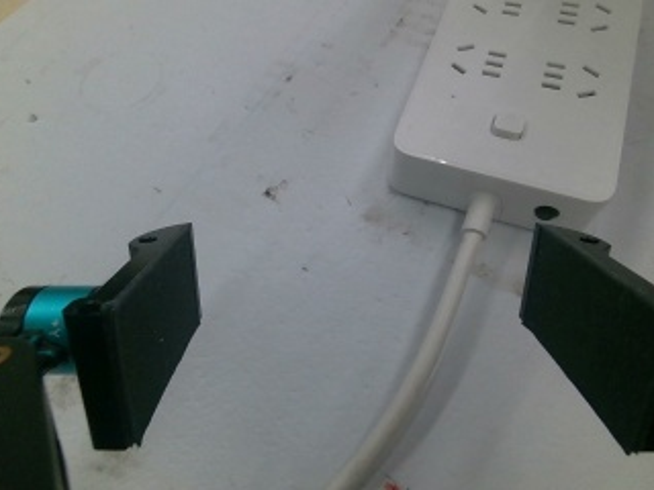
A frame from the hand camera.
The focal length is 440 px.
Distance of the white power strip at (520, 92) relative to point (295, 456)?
~17.4 cm
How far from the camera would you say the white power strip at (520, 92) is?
Around 19.4 cm.
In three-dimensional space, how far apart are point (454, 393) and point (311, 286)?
About 6.8 cm apart.
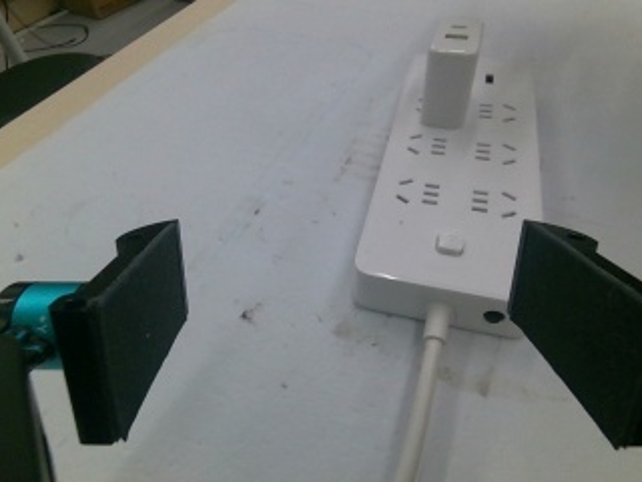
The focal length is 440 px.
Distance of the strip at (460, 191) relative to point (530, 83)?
~14.1 cm
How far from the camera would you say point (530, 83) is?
Around 32.1 cm.
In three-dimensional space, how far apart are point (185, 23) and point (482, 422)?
About 54.6 cm apart.
